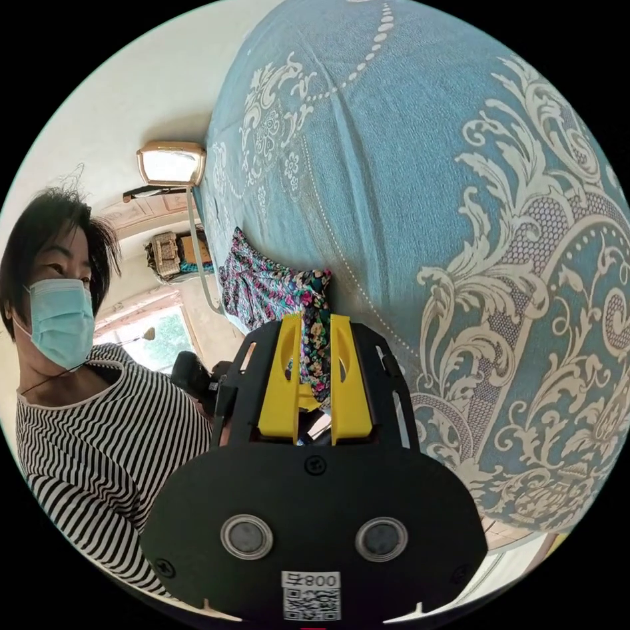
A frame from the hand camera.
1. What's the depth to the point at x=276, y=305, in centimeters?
30.8 cm
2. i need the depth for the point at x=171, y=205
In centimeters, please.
121.1 cm
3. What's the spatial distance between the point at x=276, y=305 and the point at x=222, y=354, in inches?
125.1 in
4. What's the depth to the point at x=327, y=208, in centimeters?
17.1 cm
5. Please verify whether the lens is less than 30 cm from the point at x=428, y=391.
yes
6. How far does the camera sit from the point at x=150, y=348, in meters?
2.343 m
